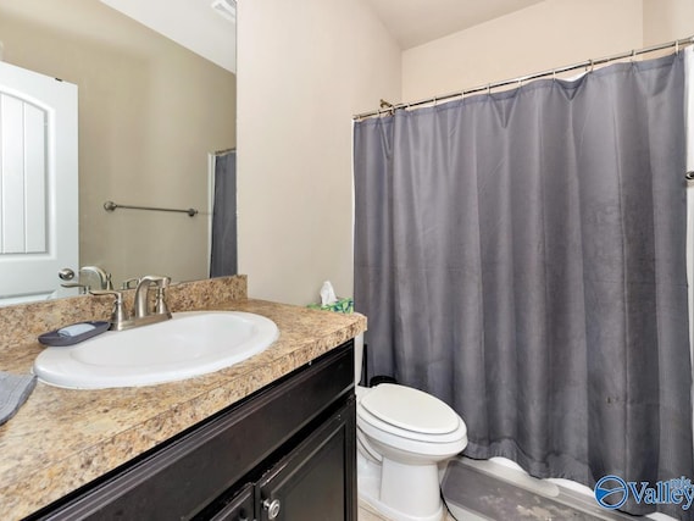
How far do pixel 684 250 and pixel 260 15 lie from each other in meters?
1.87

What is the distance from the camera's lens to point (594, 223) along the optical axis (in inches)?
54.5

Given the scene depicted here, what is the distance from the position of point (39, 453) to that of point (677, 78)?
2.01 metres

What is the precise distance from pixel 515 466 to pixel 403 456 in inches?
28.7

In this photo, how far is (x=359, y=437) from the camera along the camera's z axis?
1.53m

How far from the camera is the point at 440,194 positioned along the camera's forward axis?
1.67m

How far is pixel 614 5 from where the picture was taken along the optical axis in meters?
1.94

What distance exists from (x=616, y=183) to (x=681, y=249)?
323 mm

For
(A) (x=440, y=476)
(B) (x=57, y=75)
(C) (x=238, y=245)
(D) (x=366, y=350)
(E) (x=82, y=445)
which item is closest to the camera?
(E) (x=82, y=445)

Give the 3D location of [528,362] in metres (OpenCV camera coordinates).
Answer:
(0.81, 0.46, 1.50)

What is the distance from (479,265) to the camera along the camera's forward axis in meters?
1.59

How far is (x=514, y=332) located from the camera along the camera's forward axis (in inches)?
60.8

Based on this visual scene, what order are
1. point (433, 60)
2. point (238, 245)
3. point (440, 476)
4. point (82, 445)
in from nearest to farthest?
1. point (82, 445)
2. point (238, 245)
3. point (440, 476)
4. point (433, 60)

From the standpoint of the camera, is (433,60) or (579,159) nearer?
(579,159)

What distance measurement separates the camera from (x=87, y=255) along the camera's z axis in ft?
2.74

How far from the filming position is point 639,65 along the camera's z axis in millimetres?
1310

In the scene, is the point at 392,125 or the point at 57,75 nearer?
the point at 57,75

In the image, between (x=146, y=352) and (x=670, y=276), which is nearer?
(x=146, y=352)

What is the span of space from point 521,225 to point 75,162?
166 cm

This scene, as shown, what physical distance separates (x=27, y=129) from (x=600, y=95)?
194cm

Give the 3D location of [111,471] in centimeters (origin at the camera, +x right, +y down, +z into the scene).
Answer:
(-31, 28, 41)

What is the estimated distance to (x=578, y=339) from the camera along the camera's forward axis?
1.42 meters

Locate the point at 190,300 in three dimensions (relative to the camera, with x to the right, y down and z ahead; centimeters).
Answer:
(-53, 14, 105)
